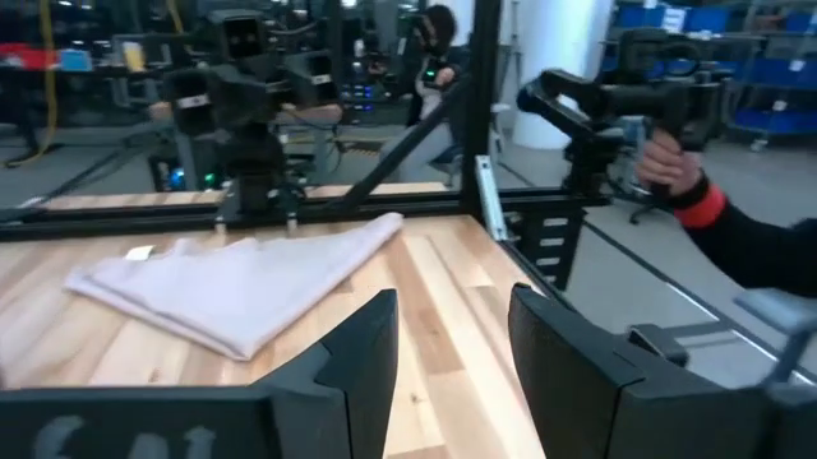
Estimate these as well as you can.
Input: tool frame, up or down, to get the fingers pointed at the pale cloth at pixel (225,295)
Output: Down.
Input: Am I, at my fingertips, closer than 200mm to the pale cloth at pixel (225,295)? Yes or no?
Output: No.
